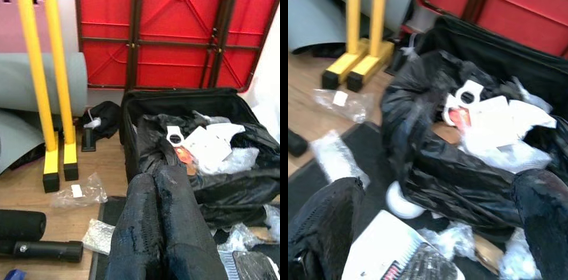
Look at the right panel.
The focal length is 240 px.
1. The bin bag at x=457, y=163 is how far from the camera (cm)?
about 51.6 cm
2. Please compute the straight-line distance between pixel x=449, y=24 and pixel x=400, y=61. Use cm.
about 36.2 cm
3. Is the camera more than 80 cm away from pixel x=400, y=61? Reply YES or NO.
YES
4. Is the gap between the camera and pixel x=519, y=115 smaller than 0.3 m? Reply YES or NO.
NO
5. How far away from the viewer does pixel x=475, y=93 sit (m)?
about 0.711 m
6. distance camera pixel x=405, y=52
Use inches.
about 39.6 in
